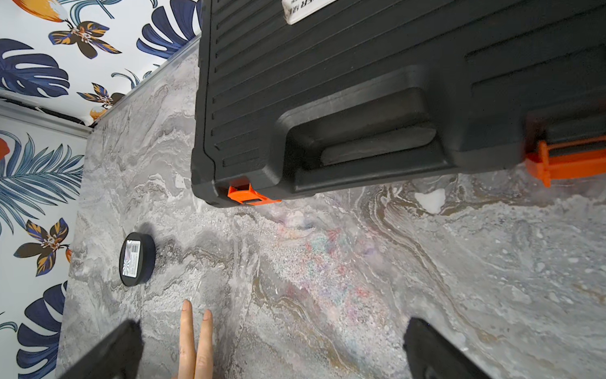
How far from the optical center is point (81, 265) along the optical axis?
22.75 inches

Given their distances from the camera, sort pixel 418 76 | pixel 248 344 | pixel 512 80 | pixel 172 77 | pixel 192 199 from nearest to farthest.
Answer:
pixel 512 80 < pixel 418 76 < pixel 248 344 < pixel 192 199 < pixel 172 77

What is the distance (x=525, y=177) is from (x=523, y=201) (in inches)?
0.60

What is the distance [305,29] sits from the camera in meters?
0.229

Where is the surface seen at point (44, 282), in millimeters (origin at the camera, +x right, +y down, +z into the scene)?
(-644, 215, 618)

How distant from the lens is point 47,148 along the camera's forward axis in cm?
65.2

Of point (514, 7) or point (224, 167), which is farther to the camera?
point (224, 167)

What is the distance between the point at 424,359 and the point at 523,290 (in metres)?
0.149

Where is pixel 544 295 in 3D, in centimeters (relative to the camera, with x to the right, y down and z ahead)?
(15.0, 6.2, 19.0)

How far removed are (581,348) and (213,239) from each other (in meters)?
0.334

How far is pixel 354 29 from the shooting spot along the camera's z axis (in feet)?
0.667

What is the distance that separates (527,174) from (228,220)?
29.4 cm

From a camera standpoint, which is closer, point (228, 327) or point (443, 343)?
point (443, 343)

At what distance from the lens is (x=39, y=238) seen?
2.026 feet

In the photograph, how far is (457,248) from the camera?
0.714 ft

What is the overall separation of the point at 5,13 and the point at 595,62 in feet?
2.416

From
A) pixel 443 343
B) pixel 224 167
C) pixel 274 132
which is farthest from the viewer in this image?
pixel 224 167

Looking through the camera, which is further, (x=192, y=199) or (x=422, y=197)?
(x=192, y=199)

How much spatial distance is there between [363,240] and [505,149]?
0.128 meters

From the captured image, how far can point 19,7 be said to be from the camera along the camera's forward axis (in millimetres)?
403

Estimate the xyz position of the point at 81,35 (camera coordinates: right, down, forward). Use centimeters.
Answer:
(-41.7, -27.0, 46.0)

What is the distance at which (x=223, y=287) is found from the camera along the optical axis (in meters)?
0.333

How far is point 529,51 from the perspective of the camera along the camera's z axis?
0.477 feet
